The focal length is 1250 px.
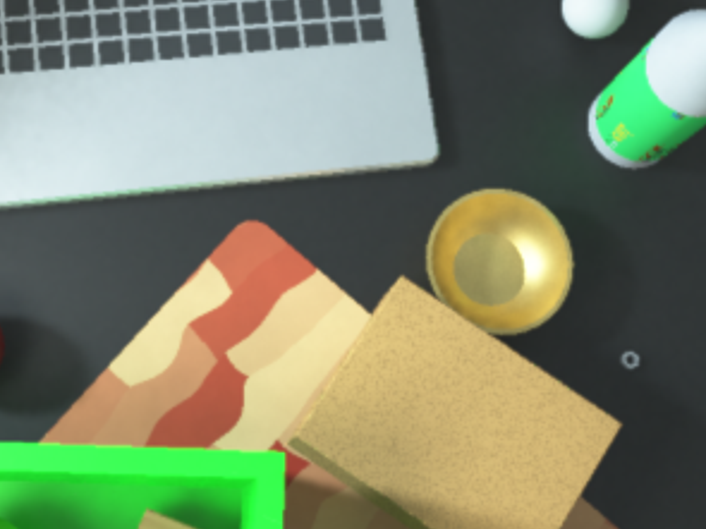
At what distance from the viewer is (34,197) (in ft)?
2.516

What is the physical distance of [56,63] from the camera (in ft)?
2.576

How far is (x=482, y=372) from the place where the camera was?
0.720 metres

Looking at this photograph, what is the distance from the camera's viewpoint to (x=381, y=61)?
0.815 m

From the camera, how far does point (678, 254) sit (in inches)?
32.55

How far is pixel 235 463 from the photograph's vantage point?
0.594m
